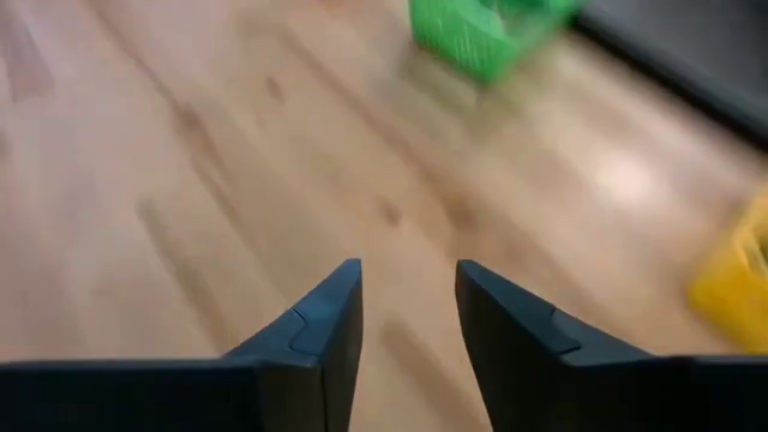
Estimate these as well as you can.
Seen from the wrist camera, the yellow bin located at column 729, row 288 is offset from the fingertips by 0.177 meters right.
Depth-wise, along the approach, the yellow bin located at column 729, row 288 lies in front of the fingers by 0.089 meters.
